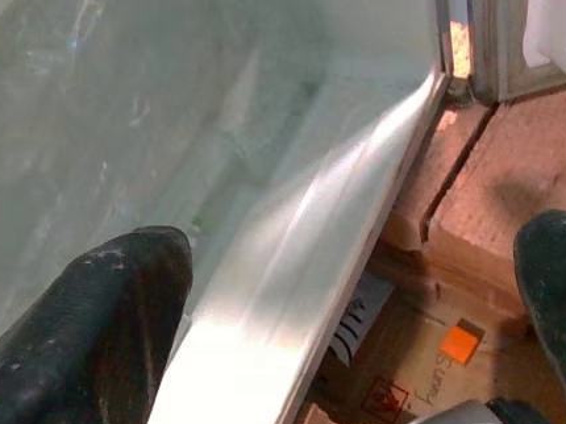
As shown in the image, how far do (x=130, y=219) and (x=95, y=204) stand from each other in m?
0.03

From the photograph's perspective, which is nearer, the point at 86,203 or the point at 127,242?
the point at 127,242

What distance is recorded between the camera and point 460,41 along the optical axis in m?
0.39

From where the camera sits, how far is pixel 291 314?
329mm

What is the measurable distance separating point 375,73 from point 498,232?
0.15 m

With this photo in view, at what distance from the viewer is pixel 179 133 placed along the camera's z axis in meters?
0.34

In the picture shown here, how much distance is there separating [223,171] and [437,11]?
18.6 cm

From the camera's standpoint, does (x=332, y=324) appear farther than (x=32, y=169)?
Yes

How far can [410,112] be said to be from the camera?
37.4cm

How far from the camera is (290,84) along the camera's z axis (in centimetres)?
40.4

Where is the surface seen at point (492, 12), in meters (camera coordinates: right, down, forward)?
(0.141, -0.135, 0.352)

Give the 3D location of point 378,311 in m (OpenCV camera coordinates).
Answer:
(0.102, 0.106, 0.566)

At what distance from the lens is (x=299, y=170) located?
0.37 m

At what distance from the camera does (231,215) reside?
37.1 centimetres

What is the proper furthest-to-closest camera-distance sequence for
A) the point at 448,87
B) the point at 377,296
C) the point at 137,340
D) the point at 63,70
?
1. the point at 377,296
2. the point at 448,87
3. the point at 63,70
4. the point at 137,340

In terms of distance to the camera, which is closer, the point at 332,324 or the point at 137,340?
the point at 137,340

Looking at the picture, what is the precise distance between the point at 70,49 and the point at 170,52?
6.9 centimetres

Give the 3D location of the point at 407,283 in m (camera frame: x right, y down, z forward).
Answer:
(0.131, 0.076, 0.558)

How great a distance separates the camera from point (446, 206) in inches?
15.57

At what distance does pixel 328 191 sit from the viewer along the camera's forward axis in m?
0.36

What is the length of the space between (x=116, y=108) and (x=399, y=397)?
1.288 ft

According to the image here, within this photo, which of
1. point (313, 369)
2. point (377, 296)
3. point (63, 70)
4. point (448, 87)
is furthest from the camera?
point (377, 296)

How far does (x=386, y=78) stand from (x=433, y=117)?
0.06 metres
